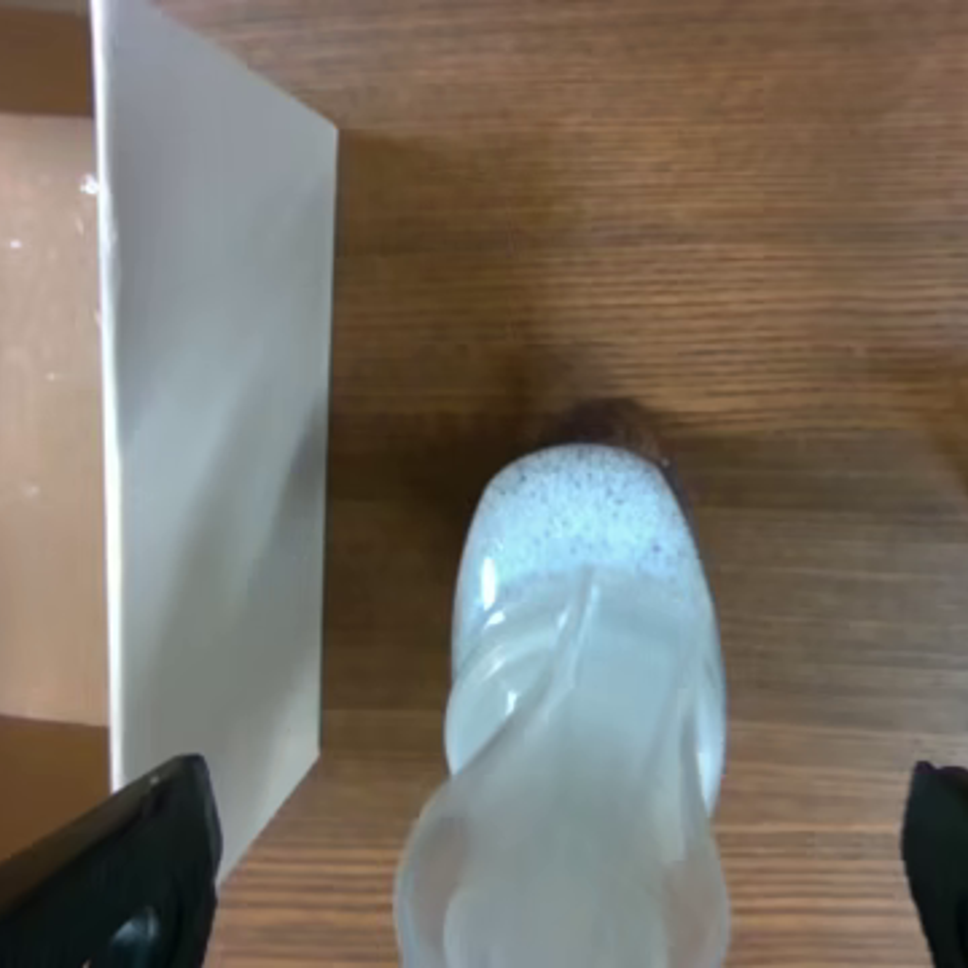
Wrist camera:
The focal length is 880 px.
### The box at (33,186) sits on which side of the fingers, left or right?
left

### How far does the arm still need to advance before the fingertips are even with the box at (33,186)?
0.181 metres

